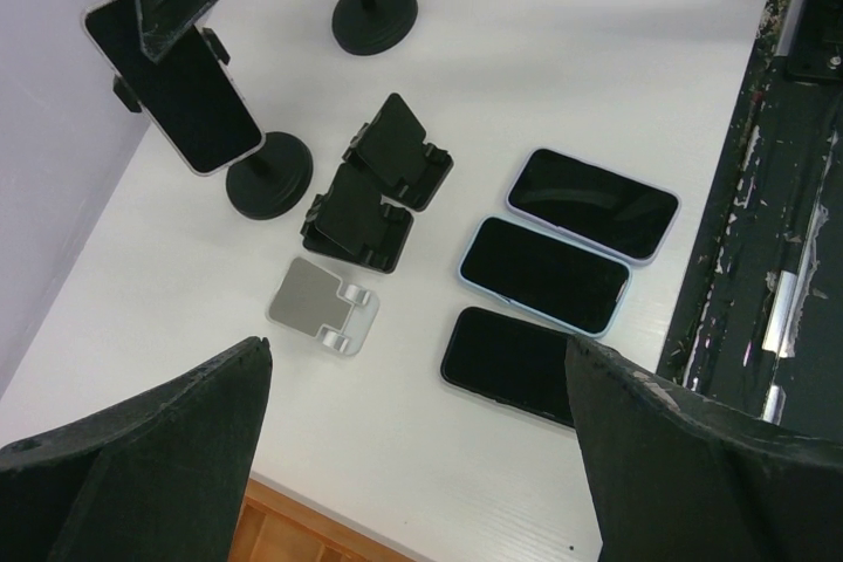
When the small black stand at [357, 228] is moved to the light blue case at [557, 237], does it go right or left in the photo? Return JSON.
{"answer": "right"}
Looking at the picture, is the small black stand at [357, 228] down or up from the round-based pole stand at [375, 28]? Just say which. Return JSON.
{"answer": "down"}
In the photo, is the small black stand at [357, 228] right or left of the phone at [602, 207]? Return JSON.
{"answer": "left"}
